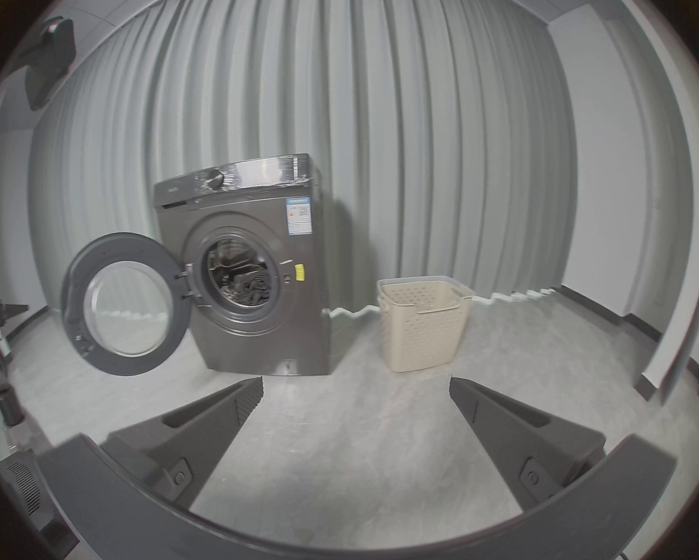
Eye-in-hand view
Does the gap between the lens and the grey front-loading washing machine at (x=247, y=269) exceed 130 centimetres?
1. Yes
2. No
2.
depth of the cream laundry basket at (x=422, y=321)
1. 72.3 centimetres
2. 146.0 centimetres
1.
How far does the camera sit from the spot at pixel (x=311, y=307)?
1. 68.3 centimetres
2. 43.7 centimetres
1.
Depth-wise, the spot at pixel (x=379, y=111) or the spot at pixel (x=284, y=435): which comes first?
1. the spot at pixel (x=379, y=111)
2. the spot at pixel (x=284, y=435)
2.
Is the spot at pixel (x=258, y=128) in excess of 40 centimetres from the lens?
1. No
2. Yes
2.
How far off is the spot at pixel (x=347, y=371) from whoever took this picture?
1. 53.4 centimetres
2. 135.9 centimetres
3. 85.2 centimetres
3.
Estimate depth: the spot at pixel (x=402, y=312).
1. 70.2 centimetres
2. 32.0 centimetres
1.
